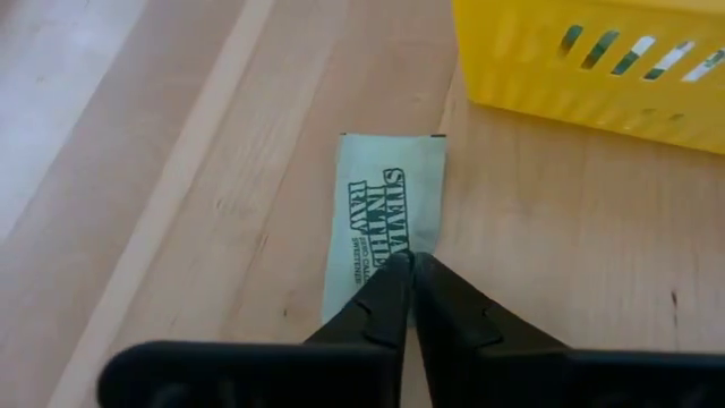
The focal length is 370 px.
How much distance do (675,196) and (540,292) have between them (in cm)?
4.5

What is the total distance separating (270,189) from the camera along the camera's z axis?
11.3 cm

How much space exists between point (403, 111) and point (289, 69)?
0.043 meters

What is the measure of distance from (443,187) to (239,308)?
6.7 centimetres

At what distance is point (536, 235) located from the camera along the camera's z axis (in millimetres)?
99

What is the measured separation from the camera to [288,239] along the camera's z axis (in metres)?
0.107

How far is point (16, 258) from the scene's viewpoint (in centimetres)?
11.5

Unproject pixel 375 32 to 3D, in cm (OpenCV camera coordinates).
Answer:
(0.3, -6.0, 12.5)

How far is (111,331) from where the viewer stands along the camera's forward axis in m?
0.105

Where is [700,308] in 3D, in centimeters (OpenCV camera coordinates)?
(8.2, 2.5, 8.9)

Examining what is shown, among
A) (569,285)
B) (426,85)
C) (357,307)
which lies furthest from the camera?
(426,85)

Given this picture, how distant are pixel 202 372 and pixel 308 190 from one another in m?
0.079

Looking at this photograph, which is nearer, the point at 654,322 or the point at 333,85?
the point at 654,322

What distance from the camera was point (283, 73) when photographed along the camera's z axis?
0.410 feet

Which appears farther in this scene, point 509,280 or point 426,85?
point 426,85

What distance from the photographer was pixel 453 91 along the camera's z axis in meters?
0.115

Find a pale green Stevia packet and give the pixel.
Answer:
(380, 210)

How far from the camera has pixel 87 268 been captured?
112 millimetres
